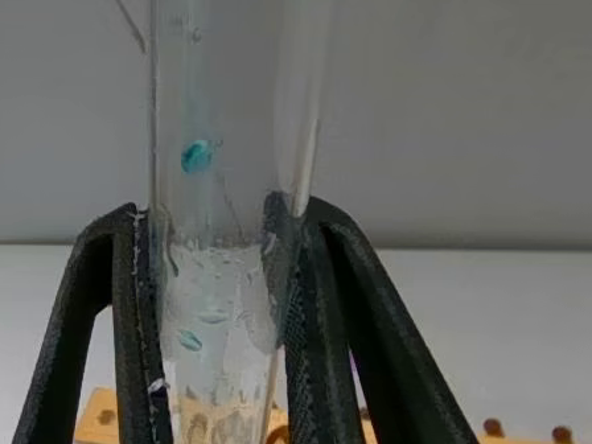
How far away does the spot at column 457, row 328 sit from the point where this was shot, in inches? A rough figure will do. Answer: 22 in.
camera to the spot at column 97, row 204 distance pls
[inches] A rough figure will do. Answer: 27 in.
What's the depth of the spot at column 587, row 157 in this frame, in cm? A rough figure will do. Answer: 51 cm.
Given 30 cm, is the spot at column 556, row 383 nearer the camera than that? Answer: No.
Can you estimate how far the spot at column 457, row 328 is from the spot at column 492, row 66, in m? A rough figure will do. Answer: 0.16 m.
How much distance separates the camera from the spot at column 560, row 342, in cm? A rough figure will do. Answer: 52 cm.
